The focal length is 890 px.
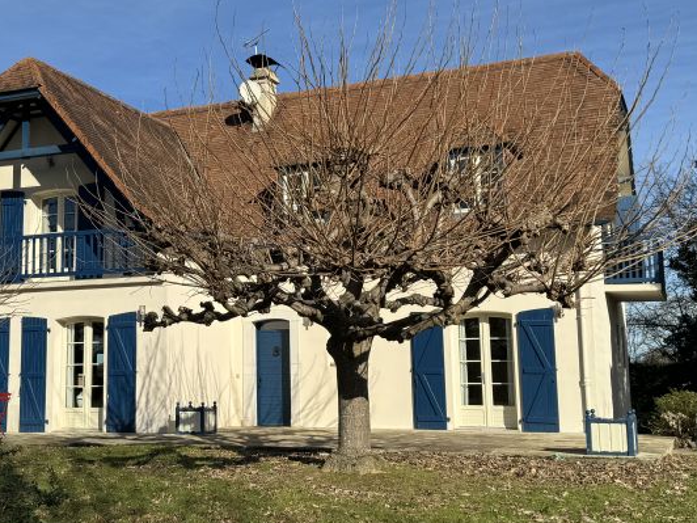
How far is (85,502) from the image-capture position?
7.63 metres

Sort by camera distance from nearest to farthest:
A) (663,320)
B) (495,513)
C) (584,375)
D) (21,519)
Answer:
(21,519), (495,513), (584,375), (663,320)

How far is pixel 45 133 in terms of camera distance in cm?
1632

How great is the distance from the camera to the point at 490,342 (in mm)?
15512

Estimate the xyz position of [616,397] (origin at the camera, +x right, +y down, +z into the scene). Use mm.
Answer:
(4509, 2311, 15941)

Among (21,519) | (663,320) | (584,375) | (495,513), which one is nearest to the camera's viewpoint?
(21,519)

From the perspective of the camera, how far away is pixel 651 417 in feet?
49.9

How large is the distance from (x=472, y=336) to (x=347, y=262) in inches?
318

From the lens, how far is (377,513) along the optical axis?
24.1ft

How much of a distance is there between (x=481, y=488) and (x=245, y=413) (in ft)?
27.5

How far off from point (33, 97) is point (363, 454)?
30.9 feet

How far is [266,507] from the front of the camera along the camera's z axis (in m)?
7.46

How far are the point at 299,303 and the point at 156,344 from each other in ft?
20.7

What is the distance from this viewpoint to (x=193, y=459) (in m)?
10.6

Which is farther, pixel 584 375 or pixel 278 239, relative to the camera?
pixel 584 375

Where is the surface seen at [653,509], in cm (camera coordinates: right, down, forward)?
(250, 205, 784)

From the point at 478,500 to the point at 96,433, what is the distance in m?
8.56

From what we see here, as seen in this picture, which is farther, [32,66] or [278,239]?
[32,66]

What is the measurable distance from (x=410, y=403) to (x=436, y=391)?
519 millimetres

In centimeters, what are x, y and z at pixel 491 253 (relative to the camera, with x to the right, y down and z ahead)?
(135, -8, 872)

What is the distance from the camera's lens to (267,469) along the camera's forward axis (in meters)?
9.57

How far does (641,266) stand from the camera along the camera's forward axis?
608 inches

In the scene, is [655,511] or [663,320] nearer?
[655,511]
